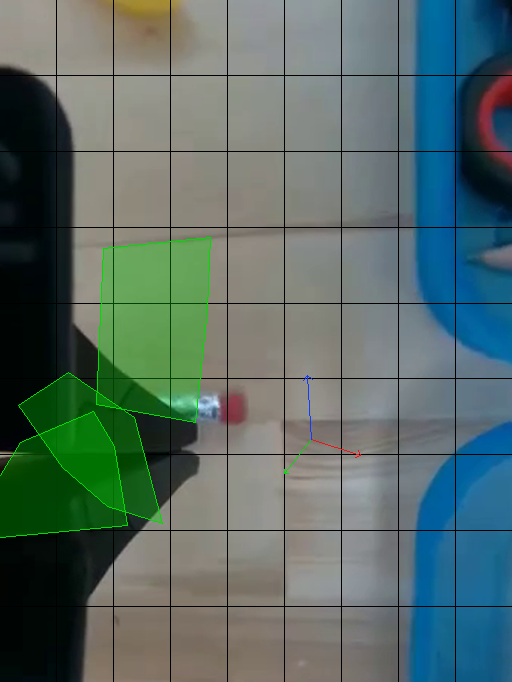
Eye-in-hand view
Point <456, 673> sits 10.7 centimetres from the camera.
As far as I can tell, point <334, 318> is 11.6 centimetres from the camera.
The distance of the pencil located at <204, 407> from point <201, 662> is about 6.5 centimetres.
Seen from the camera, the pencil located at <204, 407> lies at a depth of 11.8 centimetres.
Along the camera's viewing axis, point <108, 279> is 12.2 centimetres out.
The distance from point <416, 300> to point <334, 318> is 1.9 centimetres.
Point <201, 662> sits 11.7 centimetres from the camera.
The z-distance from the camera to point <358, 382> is 11.5 centimetres.
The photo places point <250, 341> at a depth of 11.8 centimetres.
